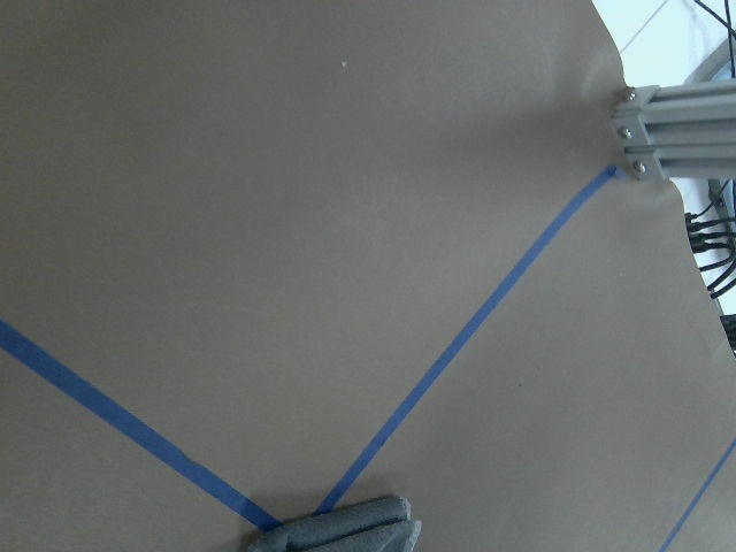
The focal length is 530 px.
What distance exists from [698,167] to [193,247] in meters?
0.350

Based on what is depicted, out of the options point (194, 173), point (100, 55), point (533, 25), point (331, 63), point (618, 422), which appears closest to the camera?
point (100, 55)

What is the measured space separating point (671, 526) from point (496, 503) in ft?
0.909

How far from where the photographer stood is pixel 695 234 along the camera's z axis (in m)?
0.599

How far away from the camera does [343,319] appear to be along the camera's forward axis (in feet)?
1.074

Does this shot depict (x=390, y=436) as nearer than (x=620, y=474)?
Yes

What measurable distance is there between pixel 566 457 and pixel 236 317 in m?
0.321

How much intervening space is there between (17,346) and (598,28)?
1.357ft

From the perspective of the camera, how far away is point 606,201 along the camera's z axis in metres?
0.421

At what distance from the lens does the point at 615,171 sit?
0.417 meters

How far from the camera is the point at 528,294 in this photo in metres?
0.400

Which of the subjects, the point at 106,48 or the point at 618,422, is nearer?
the point at 106,48

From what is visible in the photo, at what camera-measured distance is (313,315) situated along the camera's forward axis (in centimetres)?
31.7

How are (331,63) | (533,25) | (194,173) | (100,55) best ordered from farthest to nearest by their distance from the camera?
(533,25) > (331,63) > (194,173) > (100,55)

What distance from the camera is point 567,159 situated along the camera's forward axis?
1.286 ft

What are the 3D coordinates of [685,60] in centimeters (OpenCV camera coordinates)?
(35.4, -24.3, 59.2)

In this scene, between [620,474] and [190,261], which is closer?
[190,261]

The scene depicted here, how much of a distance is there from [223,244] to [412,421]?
7.10 inches

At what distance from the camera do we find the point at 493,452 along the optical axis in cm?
41.4

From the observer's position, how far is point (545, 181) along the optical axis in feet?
1.266

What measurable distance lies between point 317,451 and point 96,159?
21.0 cm

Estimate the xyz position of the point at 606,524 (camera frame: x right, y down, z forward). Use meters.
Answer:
(0.228, 0.236, 0.508)

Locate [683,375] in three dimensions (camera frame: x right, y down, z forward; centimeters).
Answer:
(31.0, 9.6, 52.3)
